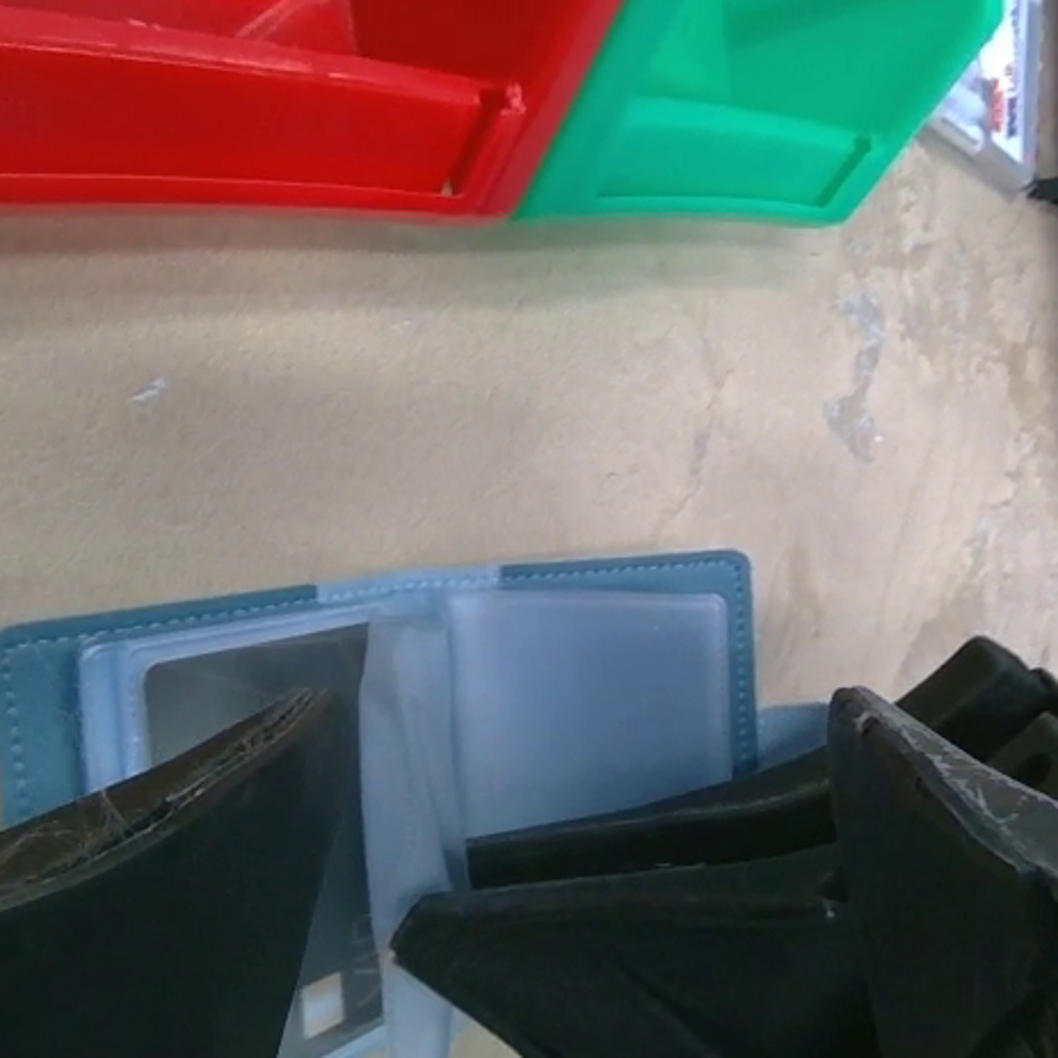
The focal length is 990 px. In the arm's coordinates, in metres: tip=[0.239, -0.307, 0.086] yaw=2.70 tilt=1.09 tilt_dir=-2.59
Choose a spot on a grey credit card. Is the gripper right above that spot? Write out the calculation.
Grey credit card: pixel (234, 686)
Going straight down, the gripper lands at: (347, 672)
Error right in the picture ≈ -0.022 m
Error up in the picture ≈ -0.001 m
Picture right, in the arm's axes = (cos(yaw), sin(yaw)) = (cos(2.70), sin(2.70)) = (-0.904, 0.427)
Picture up, in the arm's axes = (-sin(yaw), cos(yaw)) = (-0.427, -0.904)
Move = error right × picture right + error up × picture up = -0.022 × (-0.904, 0.427) + (-0.001) × (-0.427, -0.904) = (0.020, -0.008) m
Target = tip + move = (0.239, -0.307) + (0.020, -0.008) = (0.259, -0.315) m
Distance to move = √(0.020² + (-0.008)²) = 0.022 m
Lined up (within 0.02 m)? 0.022 ≥ 0.02, so no
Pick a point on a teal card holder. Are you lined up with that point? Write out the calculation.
Teal card holder: pixel (39, 698)
Going straight down, the gripper lands at: (347, 672)
Error right in the picture ≈ -0.053 m
Error up in the picture ≈ -0.001 m
Picture right, in the arm's axes = (cos(yaw), sin(yaw)) = (cos(2.70), sin(2.70)) = (-0.904, 0.427)
Picture up, in the arm's axes = (-sin(yaw), cos(yaw)) = (-0.427, -0.904)
Move = error right × picture right + error up × picture up = -0.053 × (-0.904, 0.427) + (-0.001) × (-0.427, -0.904) = (0.048, -0.022) m
Target = tip + move = (0.239, -0.307) + (0.048, -0.022) = (0.287, -0.329) m
Distance to move = √(0.048² + (-0.022)²) = 0.053 m
Lined up (within 0.02 m)? 0.053 ≥ 0.02, so no
